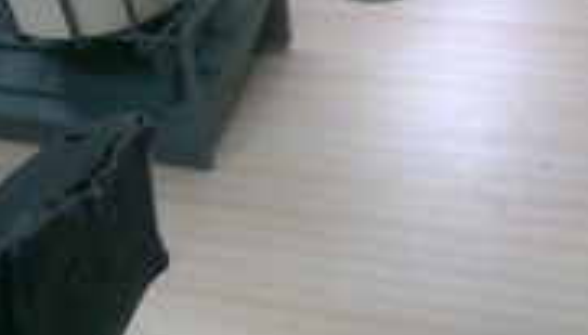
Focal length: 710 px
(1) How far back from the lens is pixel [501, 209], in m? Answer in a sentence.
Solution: Pixel [501, 209] has a depth from the camera of 0.24 meters.
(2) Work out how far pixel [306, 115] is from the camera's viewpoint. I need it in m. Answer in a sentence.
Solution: The depth of pixel [306, 115] is 0.30 meters.
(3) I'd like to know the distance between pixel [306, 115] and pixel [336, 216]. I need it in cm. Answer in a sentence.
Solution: The segment joining pixel [306, 115] and pixel [336, 216] has a length of 6 centimeters.
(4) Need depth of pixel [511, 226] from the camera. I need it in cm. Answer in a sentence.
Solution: The depth of pixel [511, 226] is 24 centimeters.
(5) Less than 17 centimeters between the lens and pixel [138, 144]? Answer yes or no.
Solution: yes
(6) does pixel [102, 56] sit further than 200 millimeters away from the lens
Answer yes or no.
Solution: yes
